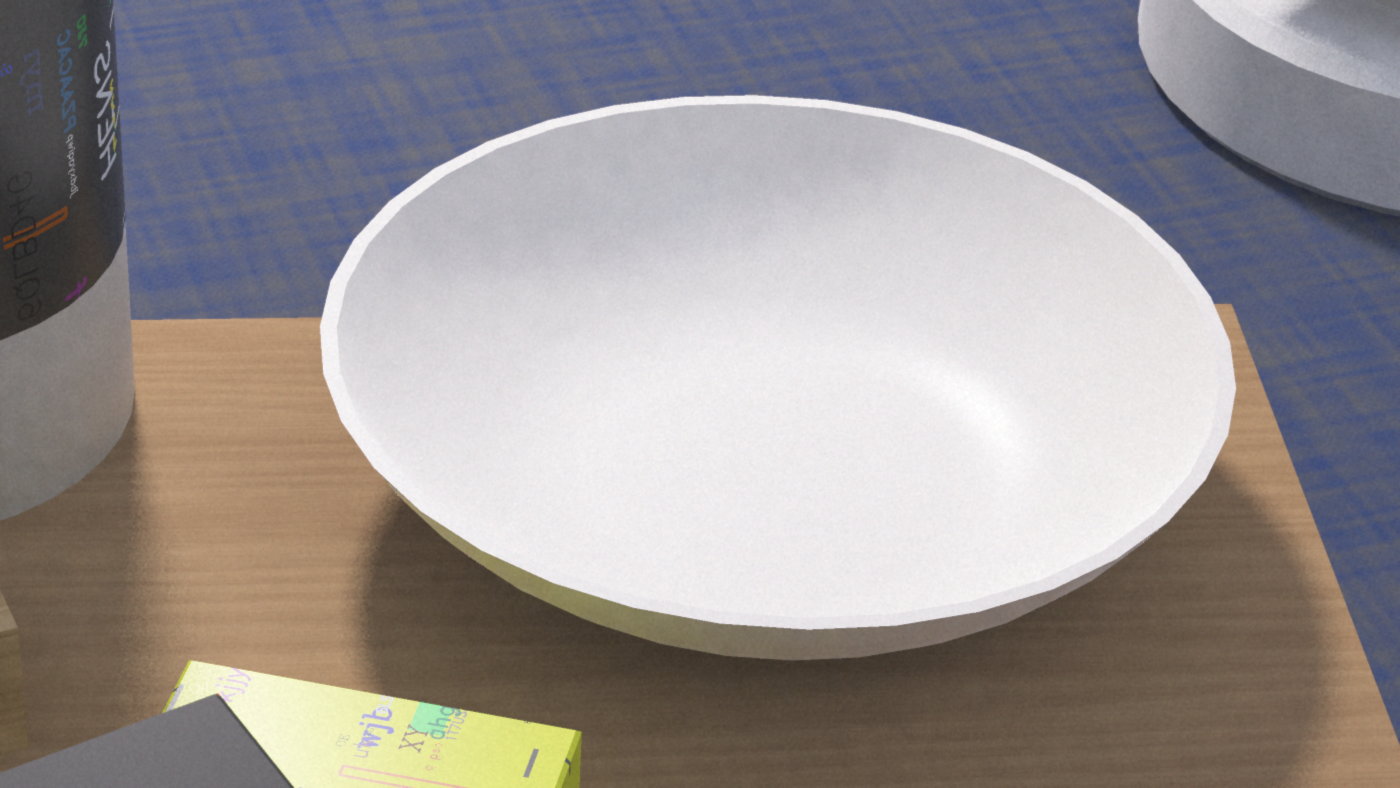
Estimate the camera's range to pixel <590, 376>.
=> I'd say 68.7 cm.
camera to the bowl at <776, 372> distance pls
=> Roughly 69.1 cm from the viewpoint.
Which object has the greater depth, pixel <366, 53> or pixel <1026, 359>?
=> Pixel <366, 53>.
